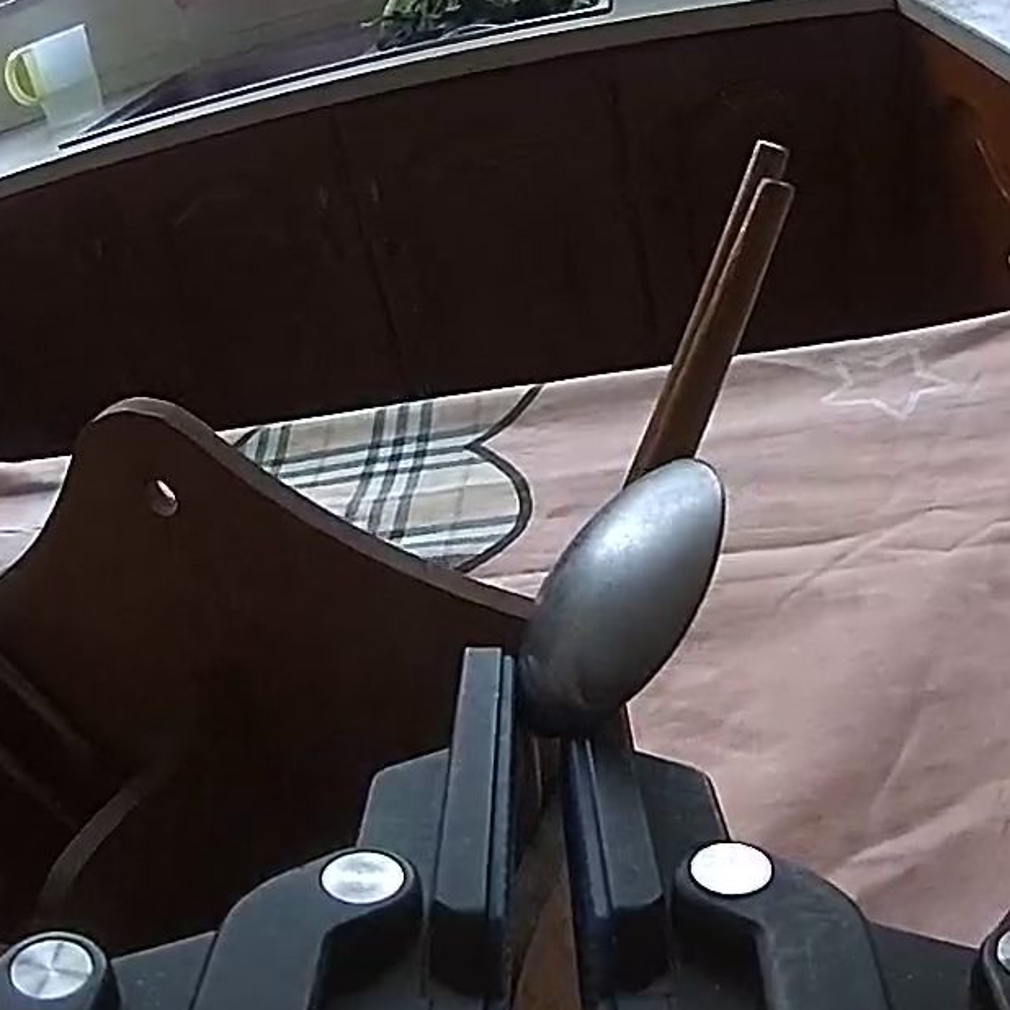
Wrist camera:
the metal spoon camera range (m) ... 0.11
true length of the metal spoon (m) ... 0.03
